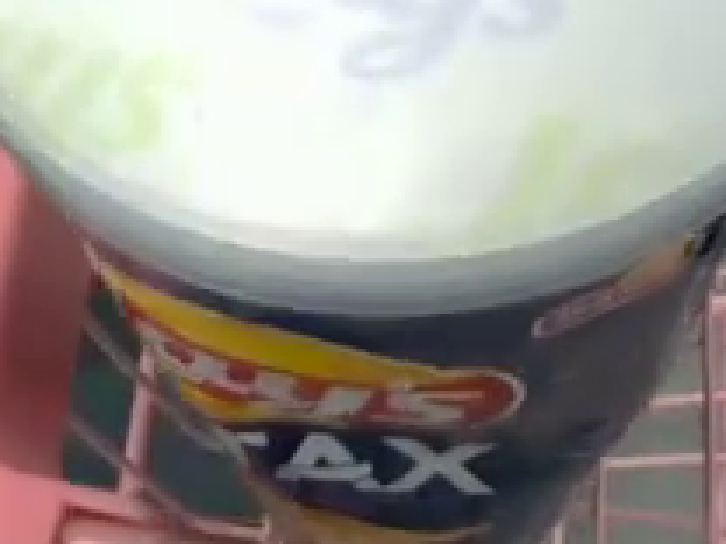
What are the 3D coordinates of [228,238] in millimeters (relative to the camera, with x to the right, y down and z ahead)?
(-8, -2, 66)

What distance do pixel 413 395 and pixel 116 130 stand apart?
3.5cm

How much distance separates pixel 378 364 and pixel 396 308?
0.015 m

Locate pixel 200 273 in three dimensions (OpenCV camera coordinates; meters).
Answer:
(-0.010, 0.000, 0.069)

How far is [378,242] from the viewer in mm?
66

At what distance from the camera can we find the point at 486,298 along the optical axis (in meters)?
0.069

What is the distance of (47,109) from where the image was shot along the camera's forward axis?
0.068 m

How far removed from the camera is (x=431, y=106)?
67 mm

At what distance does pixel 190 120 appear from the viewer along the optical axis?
2.66 inches

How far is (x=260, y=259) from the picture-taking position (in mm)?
67

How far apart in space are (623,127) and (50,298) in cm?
13.4

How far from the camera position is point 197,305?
79 mm

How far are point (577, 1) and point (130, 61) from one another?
27 mm

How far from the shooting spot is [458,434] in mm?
102

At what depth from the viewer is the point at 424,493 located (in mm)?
122

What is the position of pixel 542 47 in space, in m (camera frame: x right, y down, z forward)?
(0.010, -0.013, 0.068)
